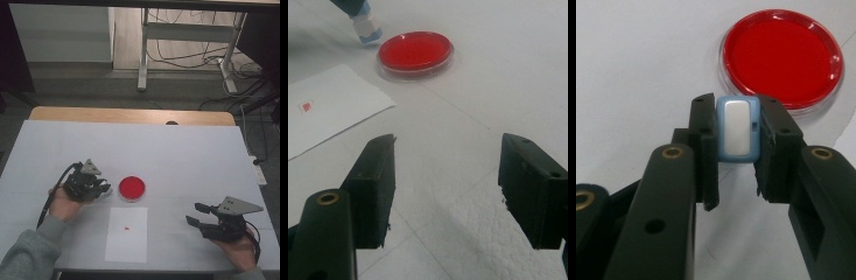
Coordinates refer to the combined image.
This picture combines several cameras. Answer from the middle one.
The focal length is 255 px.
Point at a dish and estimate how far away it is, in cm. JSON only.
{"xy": [414, 51], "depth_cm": 26.0}
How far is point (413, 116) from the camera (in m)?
0.211
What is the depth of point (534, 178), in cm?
7.6
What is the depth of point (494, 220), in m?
0.142
